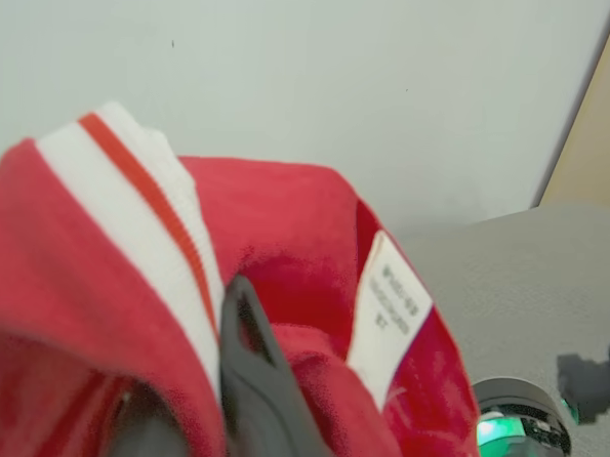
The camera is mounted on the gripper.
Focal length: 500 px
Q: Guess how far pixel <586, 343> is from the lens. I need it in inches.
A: Pixel <586, 343> sits about 24.7 in away.
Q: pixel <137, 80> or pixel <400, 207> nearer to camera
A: It looks like pixel <137, 80> is nearer.
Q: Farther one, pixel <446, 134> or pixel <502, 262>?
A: Pixel <446, 134> sits farther back.
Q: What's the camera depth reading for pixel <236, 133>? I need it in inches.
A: It's roughly 32.0 in from the lens.
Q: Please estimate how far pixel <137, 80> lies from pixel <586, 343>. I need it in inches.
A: They're about 24.9 in apart.
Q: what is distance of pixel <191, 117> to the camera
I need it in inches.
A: Pixel <191, 117> sits about 29.1 in away.
